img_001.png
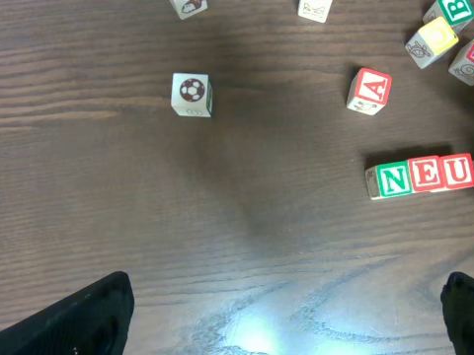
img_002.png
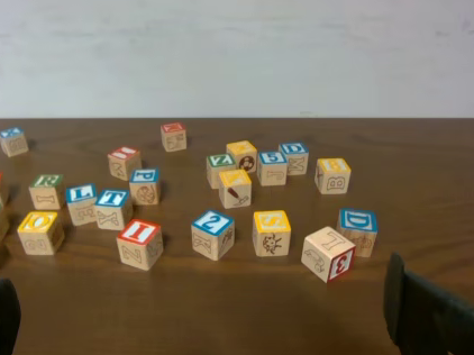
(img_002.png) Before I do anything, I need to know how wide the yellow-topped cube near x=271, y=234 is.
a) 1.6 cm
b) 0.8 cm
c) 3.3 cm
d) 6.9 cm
c
